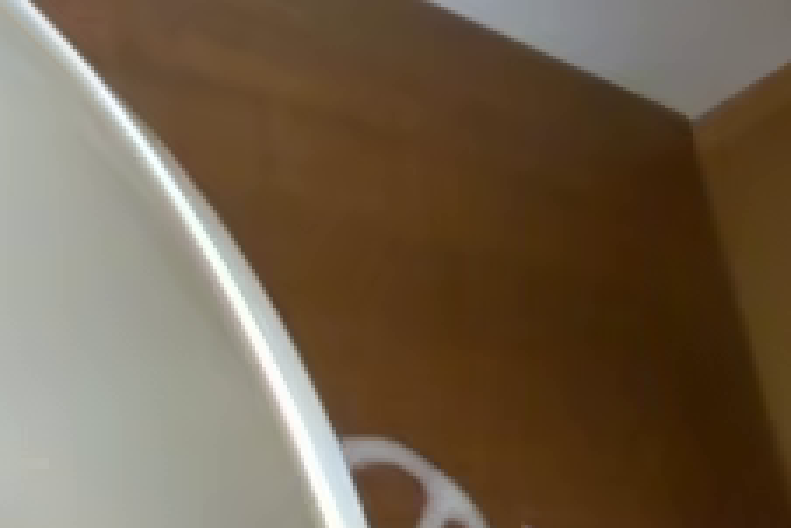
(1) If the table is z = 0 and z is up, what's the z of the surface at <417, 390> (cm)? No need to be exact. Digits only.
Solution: 0
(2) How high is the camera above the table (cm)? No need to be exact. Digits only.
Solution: 34
